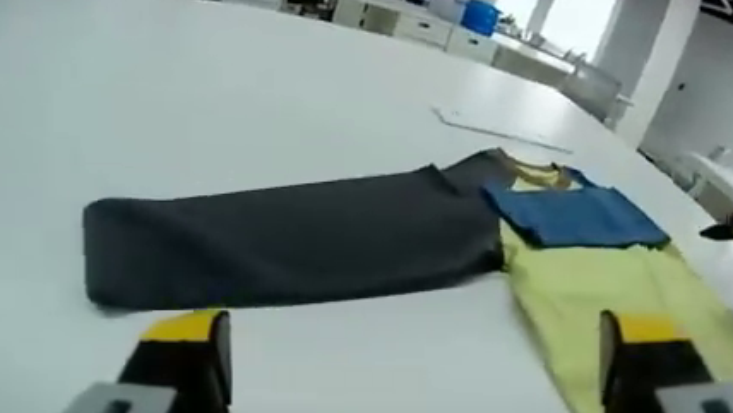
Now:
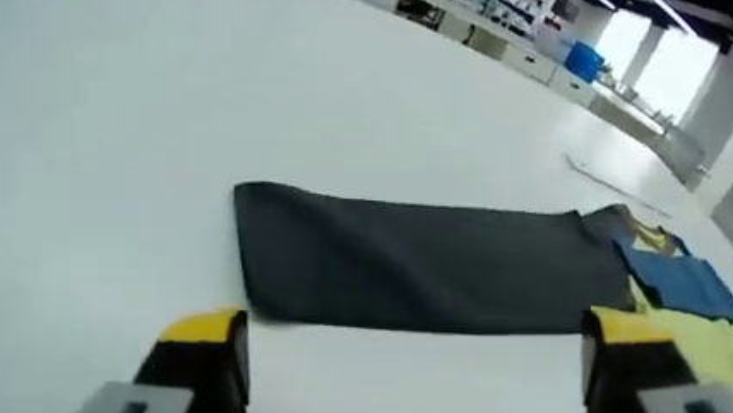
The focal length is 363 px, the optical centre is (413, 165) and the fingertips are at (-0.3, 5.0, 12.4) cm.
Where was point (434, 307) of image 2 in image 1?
[262, 282]
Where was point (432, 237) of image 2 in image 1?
[263, 218]
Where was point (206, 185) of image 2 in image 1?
[61, 210]
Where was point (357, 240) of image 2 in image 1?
[188, 236]
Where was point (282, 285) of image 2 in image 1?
[119, 285]
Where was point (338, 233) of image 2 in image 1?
[172, 232]
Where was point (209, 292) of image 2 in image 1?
[67, 300]
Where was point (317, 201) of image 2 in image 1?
[152, 207]
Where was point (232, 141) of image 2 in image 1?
[93, 163]
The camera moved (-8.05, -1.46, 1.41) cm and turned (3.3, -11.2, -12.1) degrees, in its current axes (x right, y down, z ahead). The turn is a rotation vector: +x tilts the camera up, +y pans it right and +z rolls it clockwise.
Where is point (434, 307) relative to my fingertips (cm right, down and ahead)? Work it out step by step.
Same point in image 1: (262, 282)
Lens distortion: too large to triangulate
Depth by eye ≈ 19.4 cm
Right of the camera ≈ 1.2 cm
Down from the camera ≈ 8.0 cm
Offset = (right, down, depth) - fingertips = (1.2, 8.0, 19.4) - (-0.3, 5.0, 12.4) = (1.5, 3.0, 7.0) cm
Between the fingers? no
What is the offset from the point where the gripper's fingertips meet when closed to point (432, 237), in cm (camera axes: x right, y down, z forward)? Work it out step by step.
Same point in image 1: (263, 218)
Lens distortion: too large to triangulate
Depth by eye ≈ 24.2 cm
Right of the camera = (x - centre x) × depth / focal length = (432 - 413) × 24.2 / 363 = 1.3 cm
Down from the camera = (y - centre y) × depth / focal length = (237 - 165) × 24.2 / 363 = 4.8 cm
Offset = (right, down, depth) - fingertips = (1.3, 4.8, 24.2) - (-0.3, 5.0, 12.4) = (1.6, -0.2, 11.8) cm
Between the fingers? no
